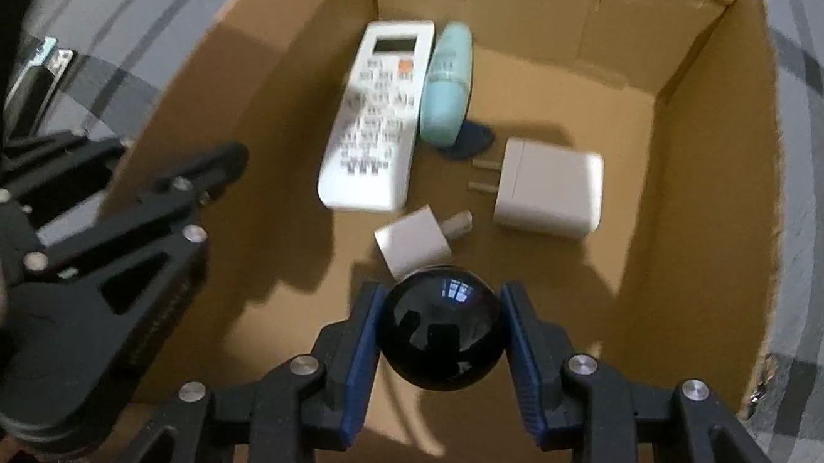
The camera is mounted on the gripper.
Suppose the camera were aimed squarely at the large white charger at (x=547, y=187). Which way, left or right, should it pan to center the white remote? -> Left
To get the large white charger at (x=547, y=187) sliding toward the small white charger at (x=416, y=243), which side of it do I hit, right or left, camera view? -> Right
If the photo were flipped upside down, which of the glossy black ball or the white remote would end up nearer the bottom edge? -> The white remote
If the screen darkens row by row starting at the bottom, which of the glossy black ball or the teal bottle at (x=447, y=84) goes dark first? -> The glossy black ball
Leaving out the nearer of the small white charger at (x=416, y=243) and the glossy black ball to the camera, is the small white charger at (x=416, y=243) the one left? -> Yes
